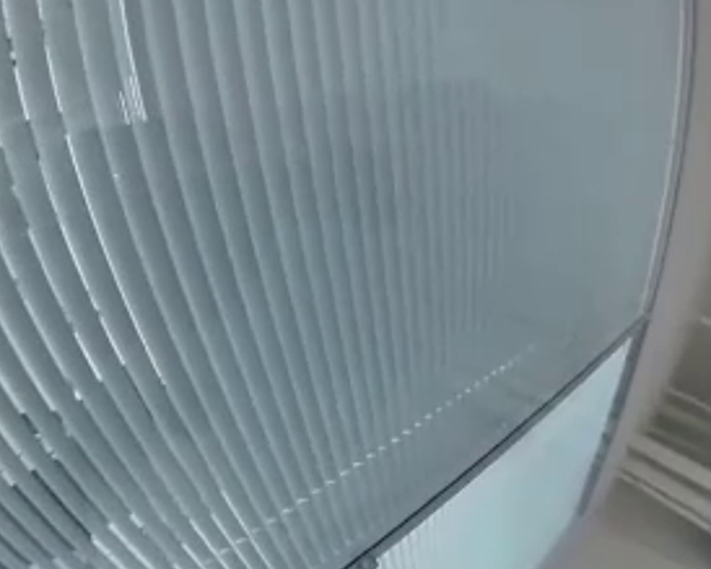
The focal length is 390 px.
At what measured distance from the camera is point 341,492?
1.532ft

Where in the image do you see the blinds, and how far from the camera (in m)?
(102,209), 0.275 m

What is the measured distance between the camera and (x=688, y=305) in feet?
4.558

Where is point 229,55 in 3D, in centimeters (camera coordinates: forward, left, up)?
(30.1, 9.8, 17.9)

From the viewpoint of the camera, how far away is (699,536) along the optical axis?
1320 mm

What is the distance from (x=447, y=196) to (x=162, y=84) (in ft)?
1.028

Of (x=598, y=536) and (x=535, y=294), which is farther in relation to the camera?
(x=598, y=536)

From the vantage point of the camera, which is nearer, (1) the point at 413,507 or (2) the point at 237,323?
(2) the point at 237,323

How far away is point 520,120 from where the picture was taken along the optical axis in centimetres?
50.4

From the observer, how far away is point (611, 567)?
1.357 meters

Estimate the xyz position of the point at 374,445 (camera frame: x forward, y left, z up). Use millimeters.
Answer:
(485, -22, -210)

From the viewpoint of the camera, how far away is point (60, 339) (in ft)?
0.886

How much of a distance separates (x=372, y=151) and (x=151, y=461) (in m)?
0.358

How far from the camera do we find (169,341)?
1.045ft

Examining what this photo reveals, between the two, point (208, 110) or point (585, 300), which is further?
point (585, 300)

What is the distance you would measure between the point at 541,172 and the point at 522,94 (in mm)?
121

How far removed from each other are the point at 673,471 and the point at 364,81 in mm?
2061

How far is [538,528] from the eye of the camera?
106.0 cm
